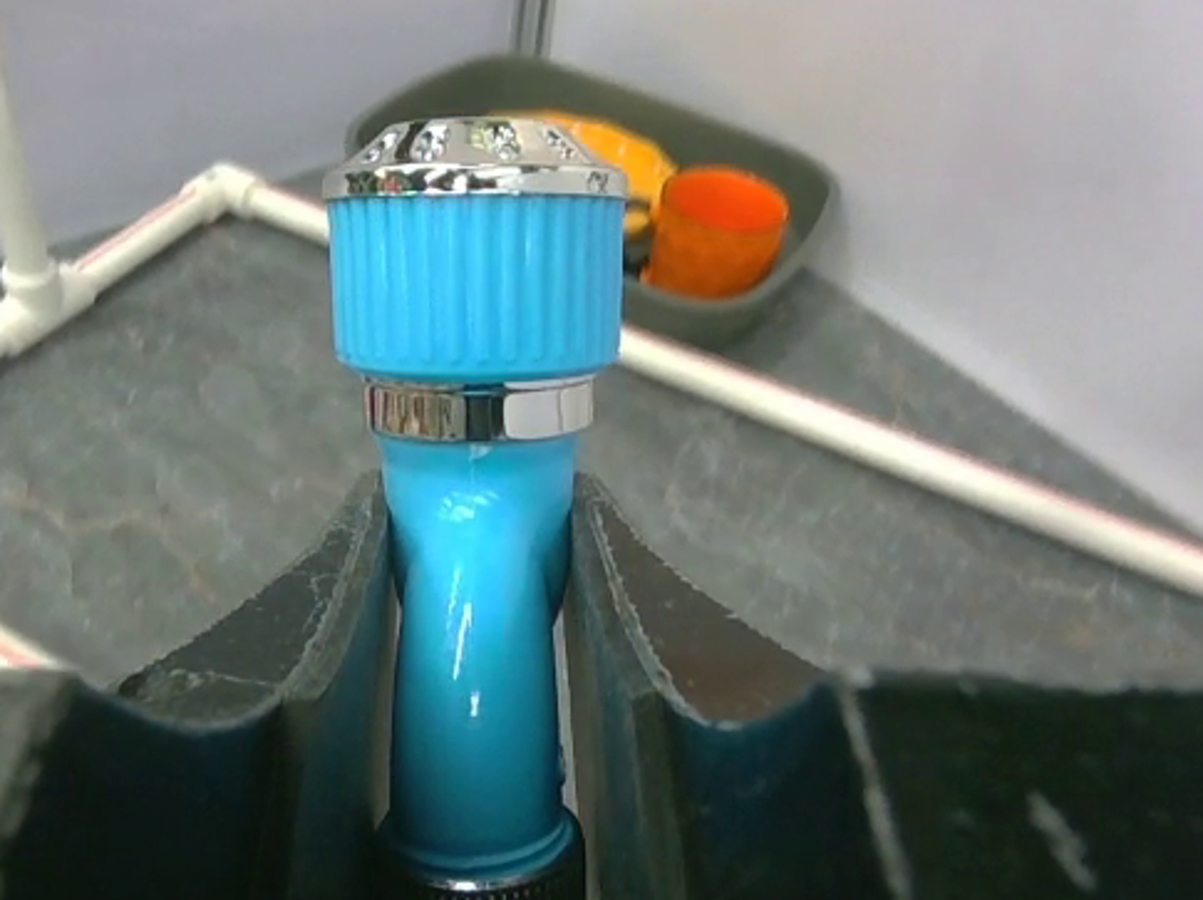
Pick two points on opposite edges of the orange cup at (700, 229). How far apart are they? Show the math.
Real size ≈ 8.5 cm
Edge pixels: (655, 220), (779, 247)
Size in the image = √((779 - 655)² + (247 - 220)²) = 127 px
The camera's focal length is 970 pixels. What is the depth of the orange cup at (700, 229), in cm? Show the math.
Depth = focal length · real size / size in the image = 970 · 8.5 / 127 = 64.9 cm
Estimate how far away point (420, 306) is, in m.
0.108
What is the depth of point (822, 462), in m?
0.611
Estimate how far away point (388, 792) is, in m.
0.118
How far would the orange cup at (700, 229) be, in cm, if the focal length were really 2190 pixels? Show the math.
Depth = focal length · real size / size in the image = 2190 · 8.5 / 127 = 146.6 cm
